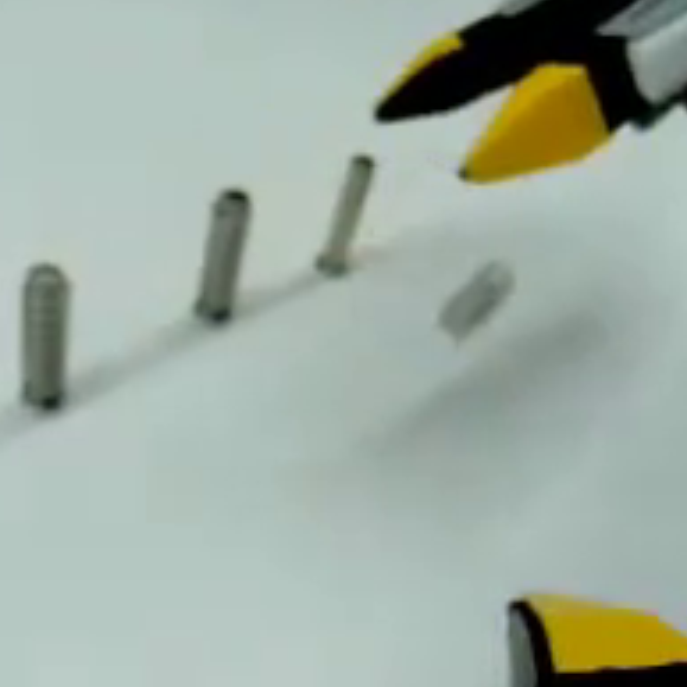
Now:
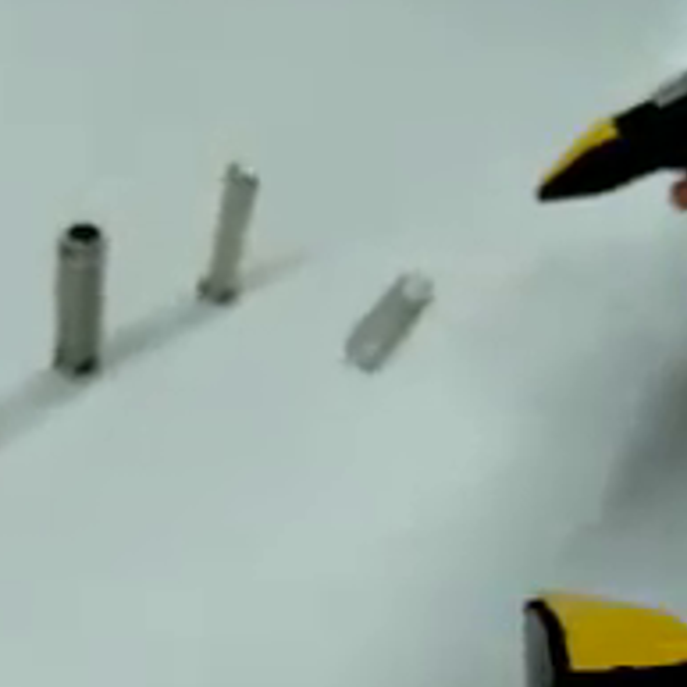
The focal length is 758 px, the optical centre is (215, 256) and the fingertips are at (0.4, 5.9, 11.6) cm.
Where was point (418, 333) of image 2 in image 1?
[500, 316]
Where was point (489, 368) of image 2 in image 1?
[560, 347]
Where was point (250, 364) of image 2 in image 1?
[358, 333]
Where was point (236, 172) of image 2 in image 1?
[358, 158]
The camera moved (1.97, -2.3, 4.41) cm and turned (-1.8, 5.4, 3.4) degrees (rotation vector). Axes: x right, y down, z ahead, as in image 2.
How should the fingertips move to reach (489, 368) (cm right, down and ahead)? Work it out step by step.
In image 1: (560, 347)
Lens distortion: large, but it has little effect on this depth
Without the rotation = (560, 347) rotated by (1.8, -5.4, -3.4) degrees = (480, 302)
Shift in y = 302 - 368 = -66 px
Pixels from centre = 302 - 256 = 46 px
Depth = (focal length × move down - pixels from centre × move ahead) / shift = (758 × (-2.3) - 46 × 4.41) / (-66) = (-1743.4 - 202.86) / (-66) = -1946.26 / (-66) = 29.5 cm
Right of the camera ≈ 11.2 cm
Down from the camera ≈ 4.6 cm
From the fingertips = (right, down, depth) - fingertips = (11.2, 4.6, 29.5) - (0.4, 5.9, 11.6) = (10.8, -1.3, 17.9) cm
Between the fingers? no
